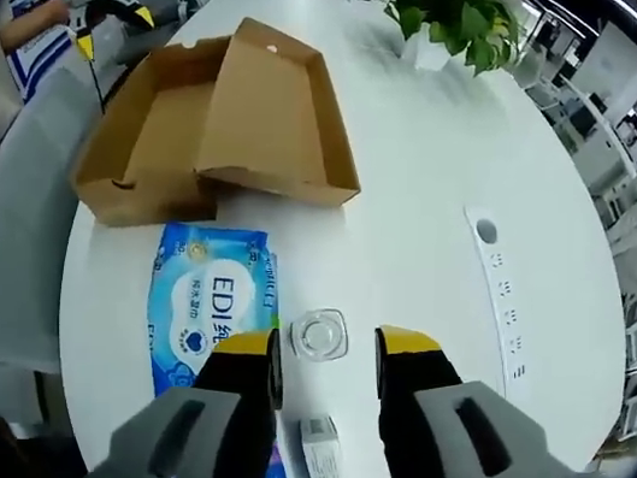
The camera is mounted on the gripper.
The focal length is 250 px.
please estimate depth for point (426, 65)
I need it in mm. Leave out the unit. 464
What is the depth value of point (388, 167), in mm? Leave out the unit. 328
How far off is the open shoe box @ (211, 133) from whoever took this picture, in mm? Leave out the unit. 210
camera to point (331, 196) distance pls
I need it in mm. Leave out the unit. 254
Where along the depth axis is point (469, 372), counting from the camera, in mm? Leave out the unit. 230
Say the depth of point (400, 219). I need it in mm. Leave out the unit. 297
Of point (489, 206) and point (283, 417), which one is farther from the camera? point (489, 206)
